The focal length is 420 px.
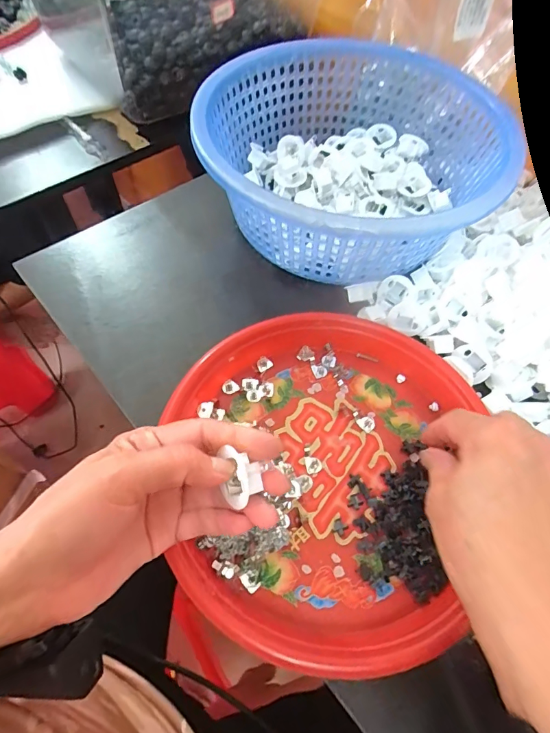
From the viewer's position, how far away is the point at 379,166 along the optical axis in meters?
0.427

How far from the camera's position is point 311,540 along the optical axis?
28.3 centimetres

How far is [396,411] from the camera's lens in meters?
0.335

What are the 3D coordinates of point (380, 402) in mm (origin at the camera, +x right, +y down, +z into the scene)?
(85, 29, 340)

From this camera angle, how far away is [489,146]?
380 mm

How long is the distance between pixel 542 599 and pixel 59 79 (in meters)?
0.756

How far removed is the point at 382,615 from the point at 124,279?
1.134 ft

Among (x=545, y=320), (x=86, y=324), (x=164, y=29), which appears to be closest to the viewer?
(x=545, y=320)

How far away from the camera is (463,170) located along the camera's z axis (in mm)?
415

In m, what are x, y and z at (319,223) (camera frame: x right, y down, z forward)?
(0.031, -0.099, 0.290)

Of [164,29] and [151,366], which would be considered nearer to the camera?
[151,366]

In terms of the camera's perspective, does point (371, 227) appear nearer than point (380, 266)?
Yes

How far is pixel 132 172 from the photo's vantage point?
0.524 meters

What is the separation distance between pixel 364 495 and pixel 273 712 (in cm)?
30.7

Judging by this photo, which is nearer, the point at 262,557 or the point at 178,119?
the point at 262,557

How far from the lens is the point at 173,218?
445 millimetres

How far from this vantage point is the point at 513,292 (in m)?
0.344

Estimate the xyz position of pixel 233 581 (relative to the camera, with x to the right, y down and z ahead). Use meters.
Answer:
(-0.026, 0.136, 0.266)

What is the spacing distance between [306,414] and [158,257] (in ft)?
0.716

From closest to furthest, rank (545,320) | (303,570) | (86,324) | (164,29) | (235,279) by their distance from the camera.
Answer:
(303,570) → (545,320) → (86,324) → (235,279) → (164,29)

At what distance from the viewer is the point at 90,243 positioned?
421mm

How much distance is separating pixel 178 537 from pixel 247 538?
5.2cm

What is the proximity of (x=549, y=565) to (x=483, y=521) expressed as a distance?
27 mm
